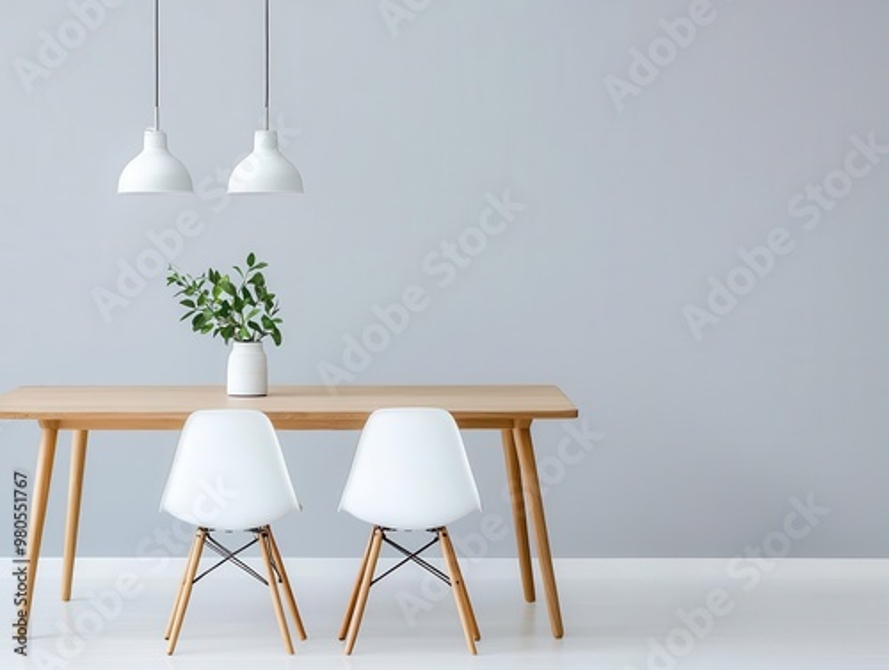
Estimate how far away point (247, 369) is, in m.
4.539
